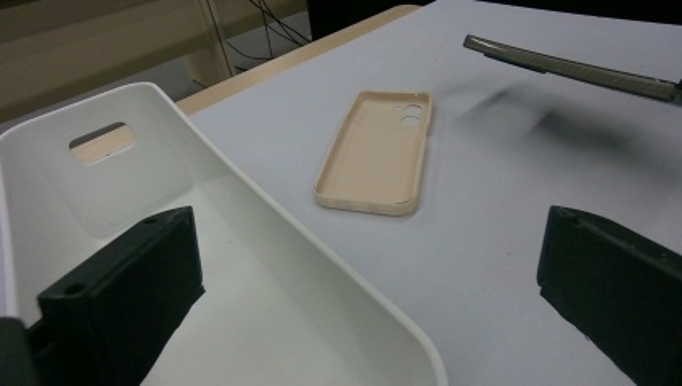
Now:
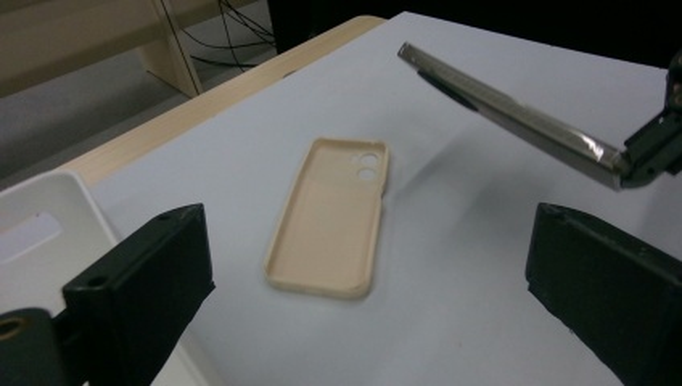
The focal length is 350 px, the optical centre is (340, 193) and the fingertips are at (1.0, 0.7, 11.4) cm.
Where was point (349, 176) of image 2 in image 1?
[394, 122]
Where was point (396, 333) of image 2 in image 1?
[443, 243]
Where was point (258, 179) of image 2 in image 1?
[304, 126]
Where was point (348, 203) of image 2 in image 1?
[393, 142]
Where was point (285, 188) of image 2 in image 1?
[331, 132]
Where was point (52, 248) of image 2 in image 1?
[126, 159]
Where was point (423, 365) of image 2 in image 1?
[472, 270]
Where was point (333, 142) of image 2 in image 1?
[378, 95]
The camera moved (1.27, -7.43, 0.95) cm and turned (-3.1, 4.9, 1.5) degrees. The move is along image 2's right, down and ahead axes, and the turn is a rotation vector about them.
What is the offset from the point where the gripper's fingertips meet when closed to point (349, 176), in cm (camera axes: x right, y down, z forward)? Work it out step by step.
Match in image 1: (394, 122)
Lens distortion: small
With the camera's turn undone = (394, 122) rotated by (3.1, -4.9, -1.5) degrees = (362, 102)
Disparity in y = 102 - 176 = -74 px
Pixels from centre = 102 - 193 = -91 px
Depth = (focal length * move down - pixels from centre * move ahead) / disparity = (350 * (-7.43) - (-91) * 0.95) / (-74) = (-2600.5 - (-86.45)) / (-74) = -2514.05 / (-74) = 34.0 cm
Right of the camera = (x - centre x) * depth / focal length = (349 - 340) * 34.0 / 350 = 0.9 cm
Down from the camera = (y - centre y) * depth / focal length = (176 - 193) * 34.0 / 350 = -1.7 cm
Offset = (right, down, depth) - fingertips = (0.9, -1.7, 34.0) - (1.0, 0.7, 11.4) = (-0.1, -2.4, 22.6) cm
Between the fingers? no
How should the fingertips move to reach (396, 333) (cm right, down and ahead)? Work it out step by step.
Match in image 1: (443, 243)
Lens distortion: small
With the camera's turn undone = (443, 243) rotated by (3.1, -4.9, -1.5) degrees = (412, 221)
Disparity in y = 221 - 333 = -112 px
Pixels from centre = 221 - 193 = 28 px
Depth = (focal length * move down - pixels from centre * move ahead) / disparity = (350 * (-7.43) - 28 * 0.95) / (-112) = (-2600.5 - 26.6) / (-112) = -2627.1 / (-112) = 23.5 cm
Right of the camera = (x - centre x) * depth / focal length = (396 - 340) * 23.5 / 350 = 3.8 cm
Down from the camera = (y - centre y) * depth / focal length = (333 - 193) * 23.5 / 350 = 9.4 cm
Offset = (right, down, depth) - fingertips = (3.8, 9.4, 23.5) - (1.0, 0.7, 11.4) = (2.8, 8.7, 12.1) cm
Between the fingers? no
